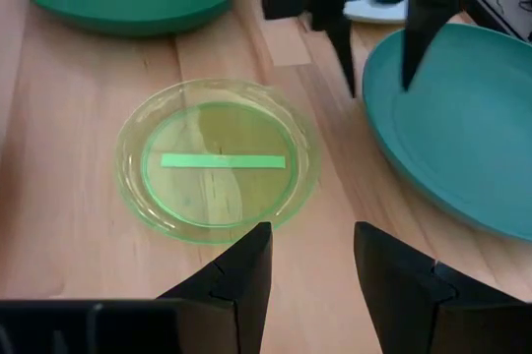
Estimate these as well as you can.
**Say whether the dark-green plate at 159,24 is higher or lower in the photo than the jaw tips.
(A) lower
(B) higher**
B

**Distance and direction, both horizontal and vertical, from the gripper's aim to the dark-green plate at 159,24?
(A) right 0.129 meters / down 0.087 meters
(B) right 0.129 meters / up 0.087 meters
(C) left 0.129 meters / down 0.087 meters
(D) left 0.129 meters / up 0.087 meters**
D

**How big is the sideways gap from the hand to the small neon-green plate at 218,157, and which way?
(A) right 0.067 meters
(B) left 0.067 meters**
B

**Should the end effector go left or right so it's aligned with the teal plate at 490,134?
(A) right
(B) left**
A

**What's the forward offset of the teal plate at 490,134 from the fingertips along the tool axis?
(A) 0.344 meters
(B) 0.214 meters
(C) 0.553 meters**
B

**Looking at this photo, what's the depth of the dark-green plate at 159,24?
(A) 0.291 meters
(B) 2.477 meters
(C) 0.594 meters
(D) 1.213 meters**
A

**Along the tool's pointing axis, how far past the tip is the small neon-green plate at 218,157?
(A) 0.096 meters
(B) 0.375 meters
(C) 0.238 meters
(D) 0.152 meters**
D

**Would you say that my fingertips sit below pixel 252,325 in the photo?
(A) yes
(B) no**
B

